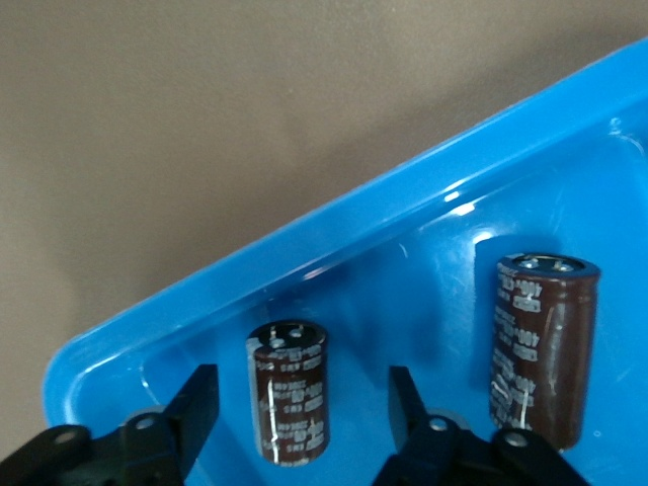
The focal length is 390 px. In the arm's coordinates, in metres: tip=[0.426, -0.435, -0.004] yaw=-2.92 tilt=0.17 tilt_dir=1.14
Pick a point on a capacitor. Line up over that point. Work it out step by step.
Capacitor: pixel (291, 389)
Going straight down, the gripper lands at: (302, 395)
Gap right in the image ~ 0.000 m
Gap up in the image ~ 0.020 m
Image right, in the arm's axes = (cos(yaw), sin(yaw)) = (cos(-2.92), sin(-2.92)) = (-0.976, -0.220)
Image up, in the arm's axes = (-sin(yaw), cos(yaw)) = (0.220, -0.976)
Move = gap right * image right + gap up * image up = 0.000 * (-0.976, -0.220) + 0.020 * (0.220, -0.976) = (0.004, -0.020) m
Goal = tip + move = (0.426, -0.435) + (0.004, -0.020) = (0.430, -0.455) m
Length of the move = sqrt(0.004**2 + (-0.020)**2) = 0.02040 m
Lined up before the move (within 0.02 m)? 0.02040 >= 0.02, so no
